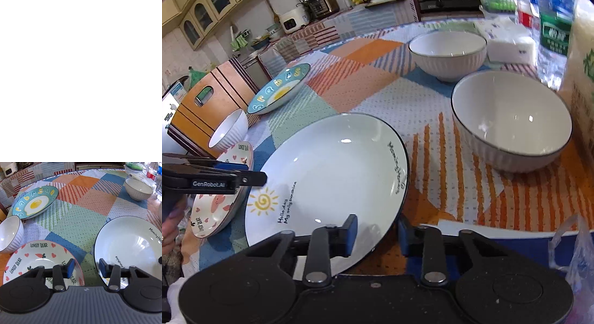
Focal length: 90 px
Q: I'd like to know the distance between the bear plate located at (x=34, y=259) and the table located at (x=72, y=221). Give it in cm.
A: 14.2
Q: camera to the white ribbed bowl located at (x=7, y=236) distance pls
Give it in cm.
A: 22.0
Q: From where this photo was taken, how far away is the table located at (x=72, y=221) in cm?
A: 25.7
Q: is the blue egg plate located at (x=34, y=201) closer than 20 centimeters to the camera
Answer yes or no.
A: No
